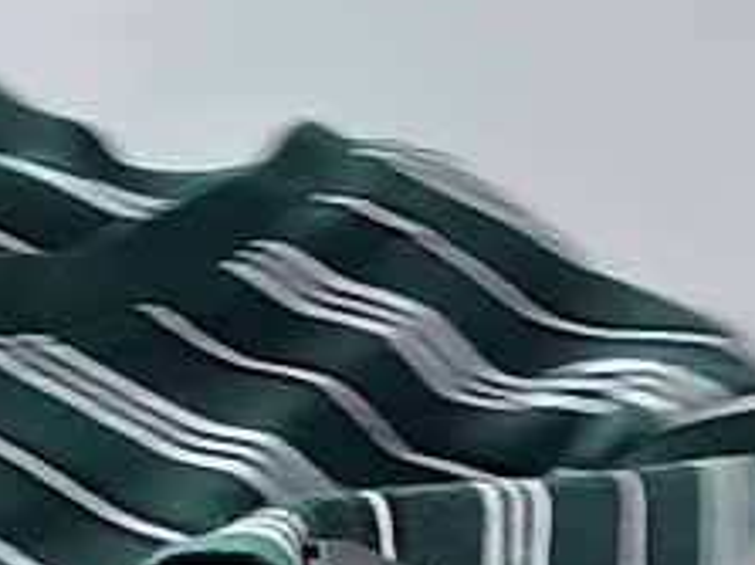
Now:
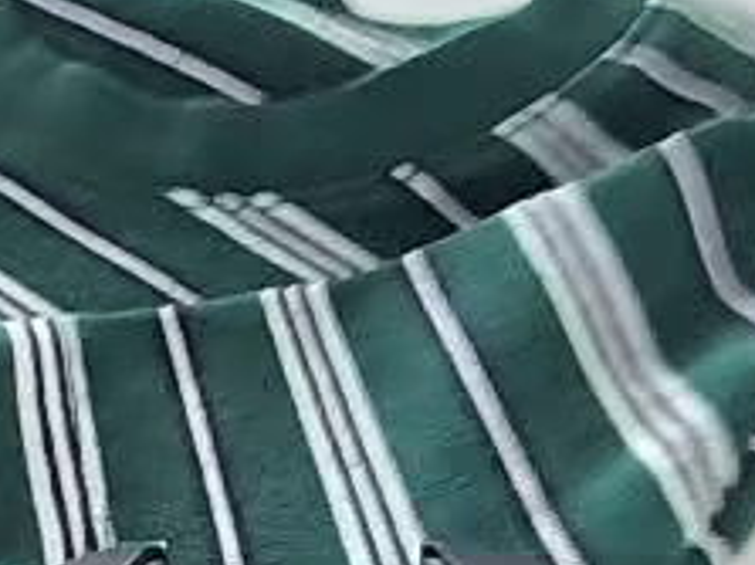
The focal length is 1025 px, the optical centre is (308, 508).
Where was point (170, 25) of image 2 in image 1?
out of view
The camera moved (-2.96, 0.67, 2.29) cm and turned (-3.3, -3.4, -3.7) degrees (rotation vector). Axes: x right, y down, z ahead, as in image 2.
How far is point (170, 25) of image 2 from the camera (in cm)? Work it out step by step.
Match in image 1: out of view, so can't triangulate
Depth by eye ≈ 18.4 cm
